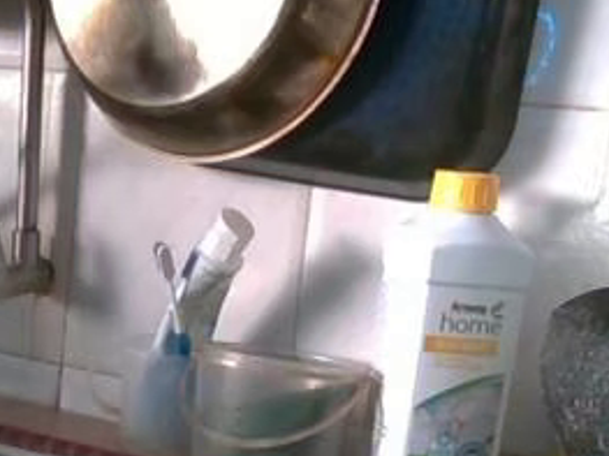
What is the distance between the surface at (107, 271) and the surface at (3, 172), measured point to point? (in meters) 0.123
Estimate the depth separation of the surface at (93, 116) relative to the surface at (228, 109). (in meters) 0.096
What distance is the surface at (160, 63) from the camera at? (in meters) 0.625
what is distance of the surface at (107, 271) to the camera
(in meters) 0.729
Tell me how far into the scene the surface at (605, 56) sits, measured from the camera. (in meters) 0.632
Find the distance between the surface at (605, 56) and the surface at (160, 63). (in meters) 0.287
